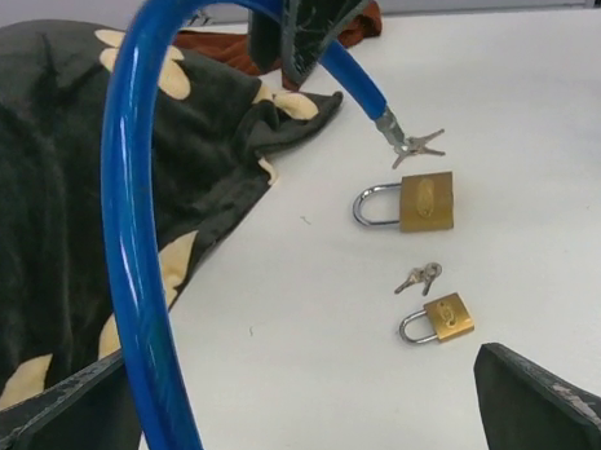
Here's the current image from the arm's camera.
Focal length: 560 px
With respect to the fingers, the small brass padlock at 446,314 is located on the right.
The forward distance from the fingertips along the gripper's pointing direction to the small brass padlock at 446,314 is 197 mm.
From the end effector fingertips to the key at 431,270 it is 371 mm.
